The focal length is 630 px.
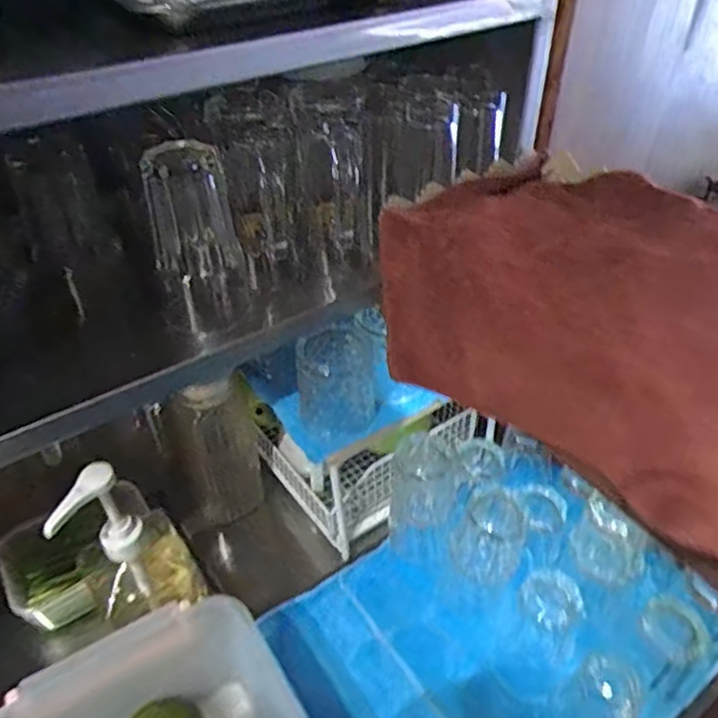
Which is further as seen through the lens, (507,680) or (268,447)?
(268,447)

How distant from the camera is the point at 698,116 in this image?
1558 mm

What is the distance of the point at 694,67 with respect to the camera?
1431 mm

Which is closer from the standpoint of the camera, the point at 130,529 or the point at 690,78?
the point at 130,529

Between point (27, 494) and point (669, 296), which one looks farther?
point (27, 494)

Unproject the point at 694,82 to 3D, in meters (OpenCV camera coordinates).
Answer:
(0.787, -0.648, 1.470)

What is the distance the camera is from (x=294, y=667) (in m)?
0.706

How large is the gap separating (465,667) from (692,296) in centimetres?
46.7

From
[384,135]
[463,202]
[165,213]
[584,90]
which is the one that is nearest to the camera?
[165,213]

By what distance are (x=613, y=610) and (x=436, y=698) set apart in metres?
0.210

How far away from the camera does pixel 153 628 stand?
2.014 ft

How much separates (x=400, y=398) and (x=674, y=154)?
1269 mm

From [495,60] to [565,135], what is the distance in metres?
0.211

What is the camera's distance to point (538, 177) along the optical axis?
69.0 cm

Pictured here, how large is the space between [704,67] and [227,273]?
139.3 cm

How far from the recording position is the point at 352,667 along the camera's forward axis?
703 millimetres

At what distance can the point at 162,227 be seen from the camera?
546 mm

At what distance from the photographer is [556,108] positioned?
0.799m

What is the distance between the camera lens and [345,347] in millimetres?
695

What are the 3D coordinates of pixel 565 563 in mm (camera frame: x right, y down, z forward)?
(222, 221, 676)

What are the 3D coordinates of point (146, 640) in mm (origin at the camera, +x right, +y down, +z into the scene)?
(-208, 276, 613)

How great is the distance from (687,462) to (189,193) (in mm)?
439

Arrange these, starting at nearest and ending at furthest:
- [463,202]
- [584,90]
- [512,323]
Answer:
[512,323]
[463,202]
[584,90]
